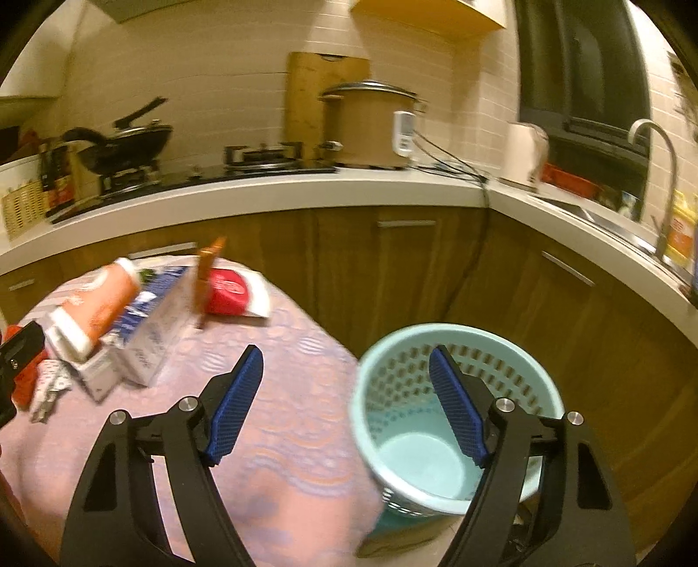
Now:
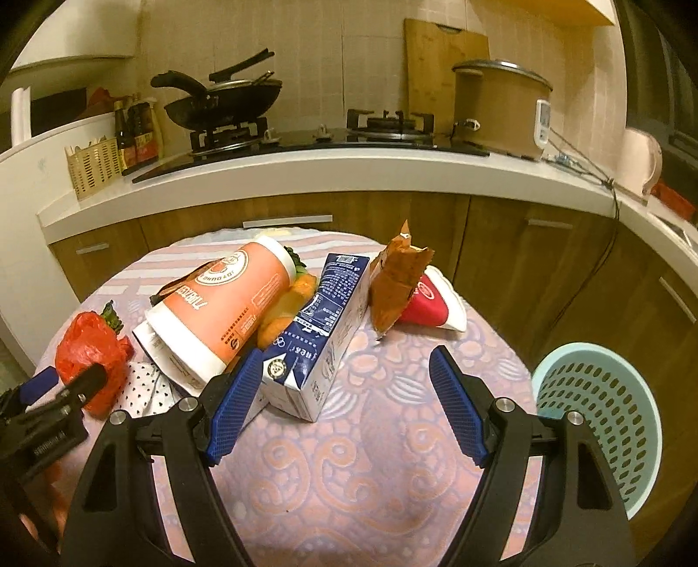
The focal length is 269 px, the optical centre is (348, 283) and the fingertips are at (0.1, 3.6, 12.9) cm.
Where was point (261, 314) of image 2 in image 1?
[115, 308]
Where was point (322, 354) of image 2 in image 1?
[142, 330]
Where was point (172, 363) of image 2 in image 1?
[66, 348]
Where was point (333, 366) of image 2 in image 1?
[162, 346]
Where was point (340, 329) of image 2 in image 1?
[162, 317]
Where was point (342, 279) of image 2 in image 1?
[163, 281]
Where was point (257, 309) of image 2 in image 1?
[113, 305]
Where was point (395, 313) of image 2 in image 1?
[202, 305]
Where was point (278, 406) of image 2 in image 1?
[127, 376]
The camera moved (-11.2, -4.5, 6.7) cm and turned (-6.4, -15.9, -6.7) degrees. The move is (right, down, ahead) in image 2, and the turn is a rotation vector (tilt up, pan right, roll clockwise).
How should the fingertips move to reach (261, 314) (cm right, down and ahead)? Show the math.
Same point in image 1: (115, 308)
Lens distortion: significant, but it mostly cancels in the depth
With the camera's turn undone = (115, 308) rotated by (6.4, 15.9, 6.7) degrees = (223, 257)
Parallax in y = 257 - 314 = -57 px
Pixels from centre = 257 - 283 = -26 px
Depth = (focal length · move down - pixels from centre · move ahead) / parallax = (269 · (-4.5) - (-26) · 6.7) / (-57) = (-1210.5 - (-174.2)) / (-57) = -1036.3 / (-57) = 18.2 cm
Right of the camera ≈ -6.2 cm
Down from the camera ≈ 2.2 cm
From the fingertips = (right, down, depth) - fingertips = (-6.2, 2.2, 18.2) - (0.1, 3.6, 12.9) = (-6.3, -1.4, 5.3) cm
Is that point where the fingertips would close? no
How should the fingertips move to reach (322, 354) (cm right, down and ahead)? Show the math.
Same point in image 1: (142, 330)
Lens distortion: too large to triangulate
Estimated depth ≈ 16.1 cm
Right of the camera ≈ -1.6 cm
Down from the camera ≈ 4.4 cm
From the fingertips = (right, down, depth) - fingertips = (-1.6, 4.4, 16.1) - (0.1, 3.6, 12.9) = (-1.7, 0.8, 3.2) cm
Is that point where the fingertips would close? no
